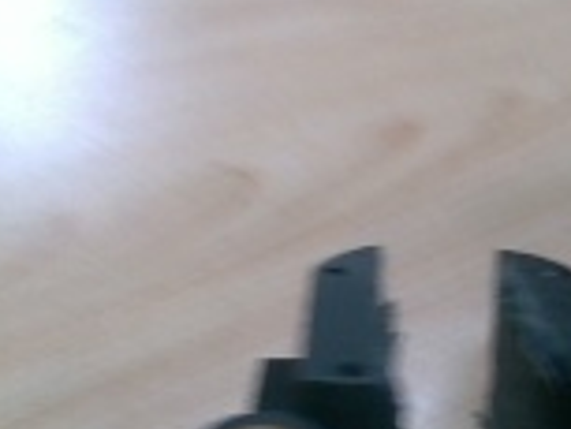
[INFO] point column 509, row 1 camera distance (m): 0.264
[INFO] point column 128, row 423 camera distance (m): 0.145
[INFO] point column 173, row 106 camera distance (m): 0.204
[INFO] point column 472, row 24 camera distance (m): 0.252
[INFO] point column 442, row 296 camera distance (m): 0.176
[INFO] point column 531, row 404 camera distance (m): 0.083
